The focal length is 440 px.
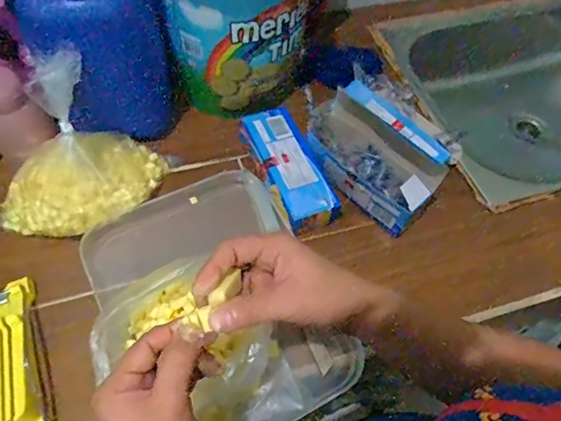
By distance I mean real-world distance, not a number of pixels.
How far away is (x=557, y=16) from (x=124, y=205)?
104.7 centimetres

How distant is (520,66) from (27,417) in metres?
1.148

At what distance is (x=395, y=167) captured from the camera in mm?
571

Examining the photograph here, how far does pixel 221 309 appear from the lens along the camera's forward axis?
0.997 feet

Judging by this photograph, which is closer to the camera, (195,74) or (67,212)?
(67,212)

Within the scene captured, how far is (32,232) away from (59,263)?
0.557 ft

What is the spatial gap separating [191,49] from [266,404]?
44.0 cm

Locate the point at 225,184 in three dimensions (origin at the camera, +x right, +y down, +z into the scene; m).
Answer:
(-0.074, -0.034, 0.591)

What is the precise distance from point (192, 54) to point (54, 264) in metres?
0.378

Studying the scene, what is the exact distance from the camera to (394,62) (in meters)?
0.781

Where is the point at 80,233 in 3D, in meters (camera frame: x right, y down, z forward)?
(-0.242, 0.028, 0.533)

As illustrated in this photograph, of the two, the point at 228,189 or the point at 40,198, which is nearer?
the point at 40,198

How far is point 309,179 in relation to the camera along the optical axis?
1.864 ft

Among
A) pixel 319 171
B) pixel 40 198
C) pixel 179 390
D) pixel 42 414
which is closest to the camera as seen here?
pixel 179 390

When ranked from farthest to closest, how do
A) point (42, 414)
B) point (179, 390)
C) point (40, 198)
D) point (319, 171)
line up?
point (319, 171), point (40, 198), point (42, 414), point (179, 390)

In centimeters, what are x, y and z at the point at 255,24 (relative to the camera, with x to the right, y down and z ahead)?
(-3.0, -22.6, 53.4)

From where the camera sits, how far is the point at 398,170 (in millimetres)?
571

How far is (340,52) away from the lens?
65.1 cm

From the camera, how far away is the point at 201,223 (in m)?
0.600

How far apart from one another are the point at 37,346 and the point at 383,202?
43.4cm

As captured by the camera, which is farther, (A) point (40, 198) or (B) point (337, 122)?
(B) point (337, 122)

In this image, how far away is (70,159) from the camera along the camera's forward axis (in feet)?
1.632

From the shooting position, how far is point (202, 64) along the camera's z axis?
23.15 inches
